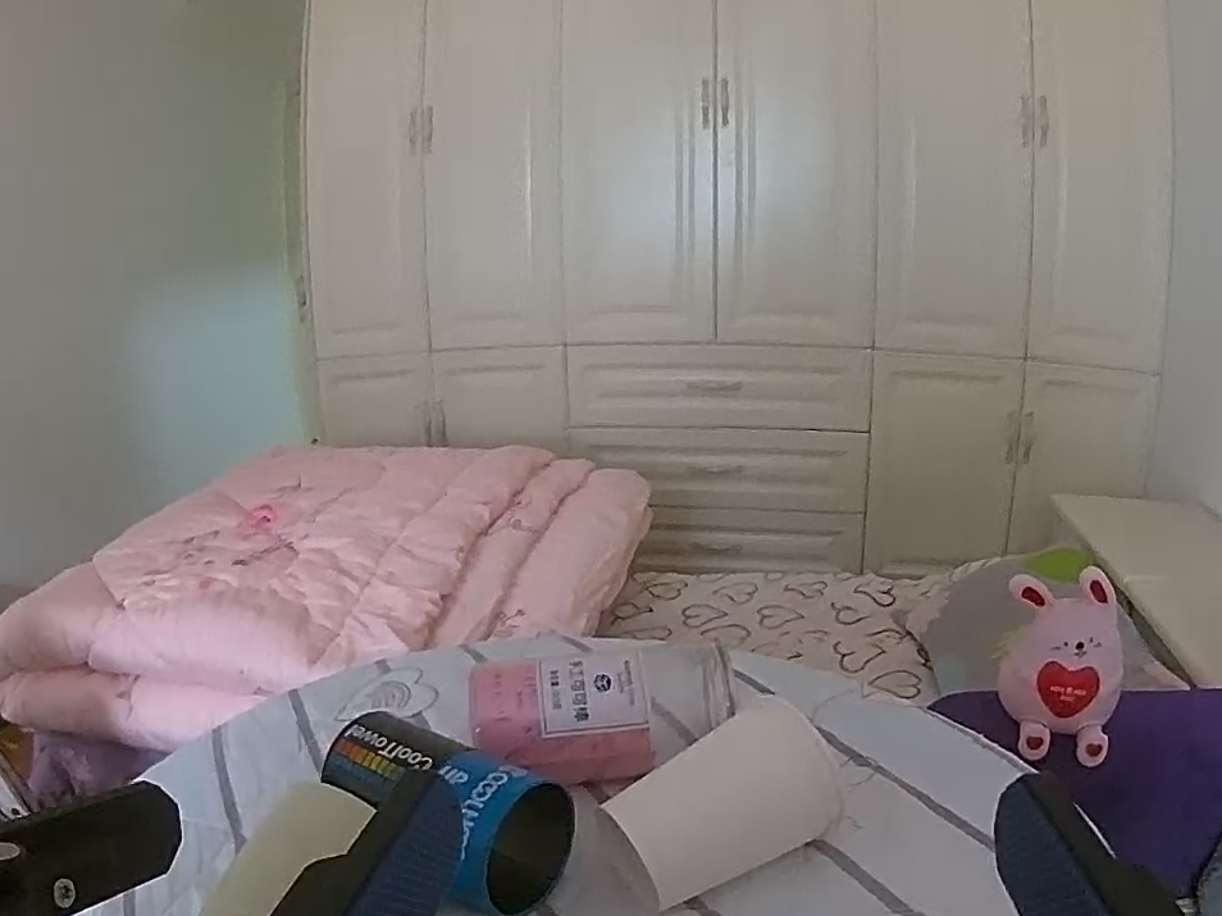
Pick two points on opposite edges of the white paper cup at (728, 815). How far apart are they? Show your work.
True size ≈ 5.9 cm
Edge pixels: (688, 748), (759, 866)
Size in the image = √((759 − 688)² + (866 − 748)²) = 138 px
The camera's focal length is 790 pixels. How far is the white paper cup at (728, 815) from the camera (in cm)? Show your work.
Depth = focal length × true size ÷ size in the image = 790 × 5.9 ÷ 138 = 33.8 cm
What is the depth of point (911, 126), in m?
1.656
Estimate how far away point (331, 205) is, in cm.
185.7
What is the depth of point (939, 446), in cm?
195.9
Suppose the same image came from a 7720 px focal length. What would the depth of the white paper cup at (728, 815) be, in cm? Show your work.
Depth = focal length × true size ÷ size in the image = 7720 × 5.9 ÷ 138 = 330.1 cm
